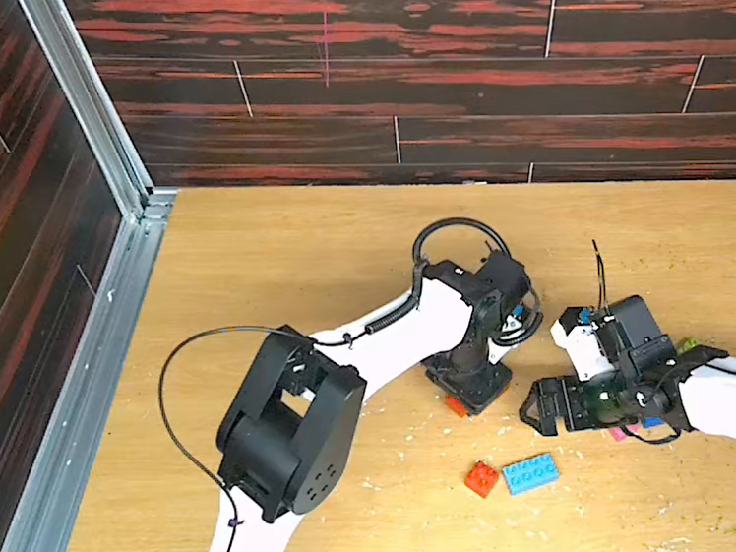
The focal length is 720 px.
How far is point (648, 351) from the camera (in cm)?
75.1
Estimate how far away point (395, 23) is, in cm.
98.5
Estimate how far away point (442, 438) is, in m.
0.949
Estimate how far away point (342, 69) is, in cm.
105.8
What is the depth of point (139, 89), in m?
1.087
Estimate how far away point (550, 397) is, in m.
0.848
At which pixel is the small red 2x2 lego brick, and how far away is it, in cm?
(480, 477), 90.1 cm
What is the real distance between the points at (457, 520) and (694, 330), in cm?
44.2
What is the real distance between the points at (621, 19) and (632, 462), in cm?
58.8
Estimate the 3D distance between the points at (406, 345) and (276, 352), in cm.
12.0
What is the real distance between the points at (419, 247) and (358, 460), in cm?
29.6
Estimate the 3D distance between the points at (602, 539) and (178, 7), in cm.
88.6
